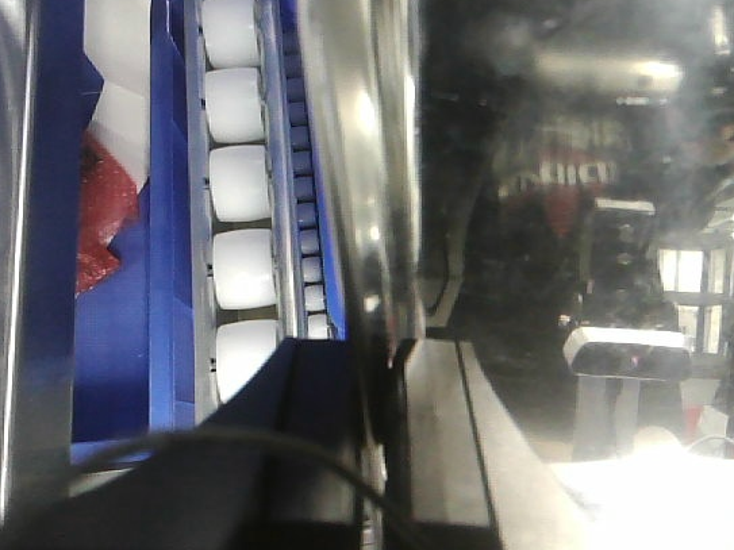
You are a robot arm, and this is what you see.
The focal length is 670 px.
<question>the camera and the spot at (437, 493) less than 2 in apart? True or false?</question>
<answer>false</answer>
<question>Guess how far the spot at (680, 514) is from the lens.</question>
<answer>about 264 mm</answer>
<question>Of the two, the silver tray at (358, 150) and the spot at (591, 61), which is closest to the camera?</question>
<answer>the silver tray at (358, 150)</answer>
